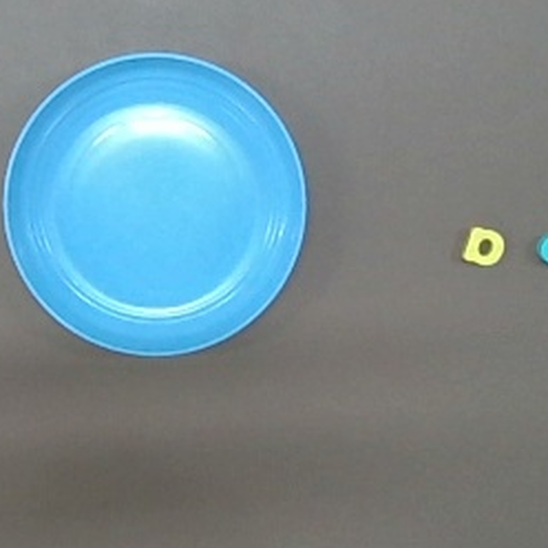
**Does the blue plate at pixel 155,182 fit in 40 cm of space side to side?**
Yes.

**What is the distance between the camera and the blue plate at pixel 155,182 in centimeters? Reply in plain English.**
57.1 cm.

